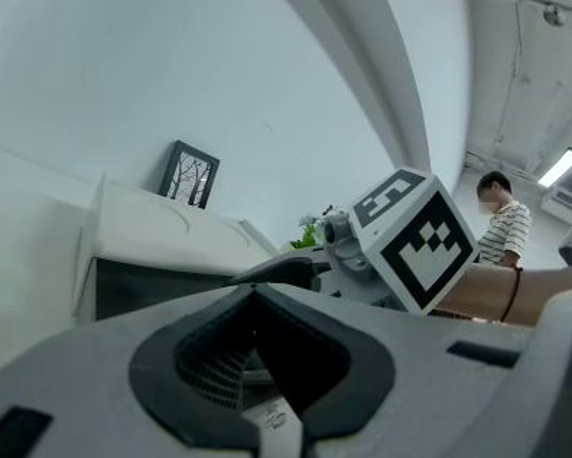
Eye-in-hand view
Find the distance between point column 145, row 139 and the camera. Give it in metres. 0.332
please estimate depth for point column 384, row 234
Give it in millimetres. 119
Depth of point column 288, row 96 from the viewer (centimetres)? 50.5
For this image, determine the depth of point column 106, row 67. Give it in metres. 0.217
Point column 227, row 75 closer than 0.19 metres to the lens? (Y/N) N.
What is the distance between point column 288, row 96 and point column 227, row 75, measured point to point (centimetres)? 18.9
